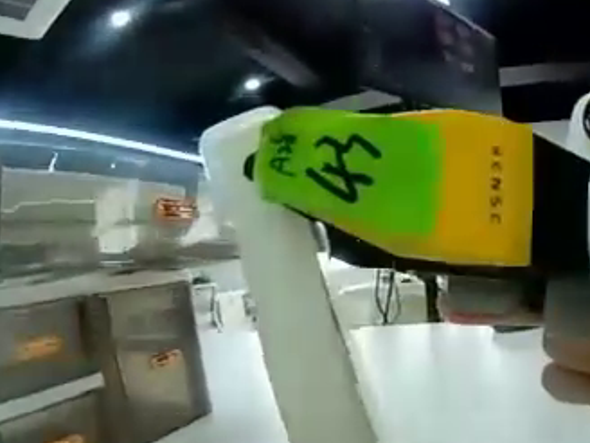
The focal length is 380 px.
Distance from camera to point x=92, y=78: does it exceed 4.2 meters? No
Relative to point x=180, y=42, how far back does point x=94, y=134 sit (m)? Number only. 0.89
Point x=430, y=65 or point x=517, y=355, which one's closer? point x=517, y=355
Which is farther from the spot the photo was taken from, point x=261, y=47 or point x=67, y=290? point x=261, y=47
